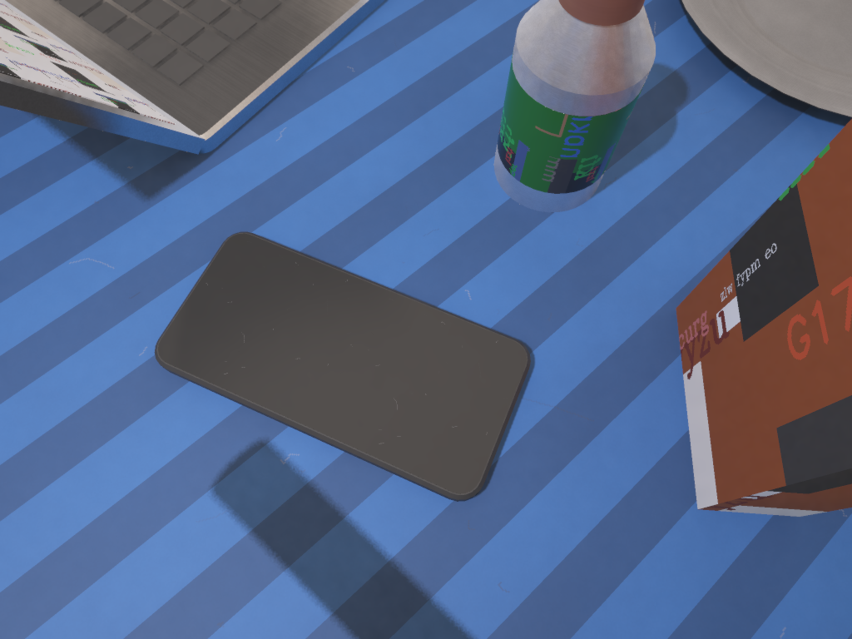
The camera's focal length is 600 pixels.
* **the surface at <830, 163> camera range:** 16.4 cm
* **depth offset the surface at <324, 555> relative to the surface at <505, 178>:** -5.8 cm
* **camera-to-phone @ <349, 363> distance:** 24.4 cm
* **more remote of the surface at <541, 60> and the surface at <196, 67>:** The surface at <196, 67>
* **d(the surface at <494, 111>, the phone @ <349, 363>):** 15.4 cm
